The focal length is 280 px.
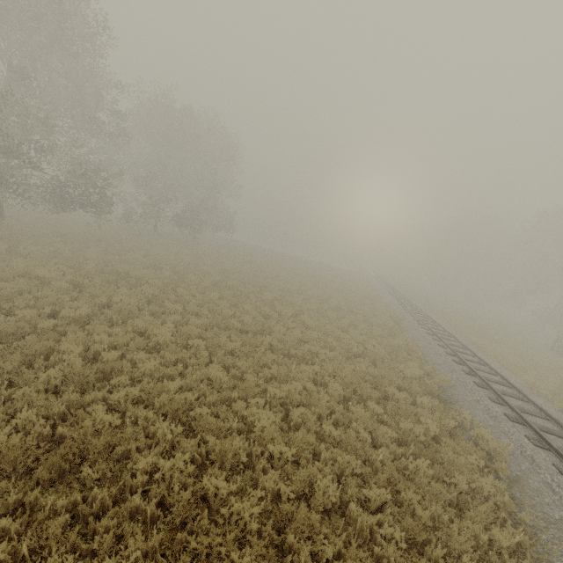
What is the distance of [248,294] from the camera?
59.6 feet

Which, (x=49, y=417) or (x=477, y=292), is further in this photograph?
(x=477, y=292)

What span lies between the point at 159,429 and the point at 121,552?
6.19 ft

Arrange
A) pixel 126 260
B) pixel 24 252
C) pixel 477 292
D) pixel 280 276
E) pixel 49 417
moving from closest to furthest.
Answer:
pixel 49 417 → pixel 24 252 → pixel 126 260 → pixel 280 276 → pixel 477 292

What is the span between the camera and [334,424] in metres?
8.16

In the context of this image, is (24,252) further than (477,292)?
No

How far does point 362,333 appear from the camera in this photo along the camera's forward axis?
54.7ft

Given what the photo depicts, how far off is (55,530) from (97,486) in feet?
2.39

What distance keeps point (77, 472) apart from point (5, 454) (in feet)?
3.63

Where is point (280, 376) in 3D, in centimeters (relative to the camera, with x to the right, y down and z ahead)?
(-4, 318, 937)

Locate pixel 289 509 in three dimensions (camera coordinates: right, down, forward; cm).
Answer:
(14, 387, 477)

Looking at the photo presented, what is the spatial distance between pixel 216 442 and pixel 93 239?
21.8 metres

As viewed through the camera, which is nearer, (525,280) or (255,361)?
(255,361)

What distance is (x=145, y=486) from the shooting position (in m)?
5.04

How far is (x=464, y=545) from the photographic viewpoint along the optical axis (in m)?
5.18

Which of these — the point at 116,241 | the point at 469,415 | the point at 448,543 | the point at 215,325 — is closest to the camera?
the point at 448,543

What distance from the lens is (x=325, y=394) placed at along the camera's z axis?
28.8 feet

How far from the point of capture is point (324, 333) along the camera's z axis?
15.3 metres

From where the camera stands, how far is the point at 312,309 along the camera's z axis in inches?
764

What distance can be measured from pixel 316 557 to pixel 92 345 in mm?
7786
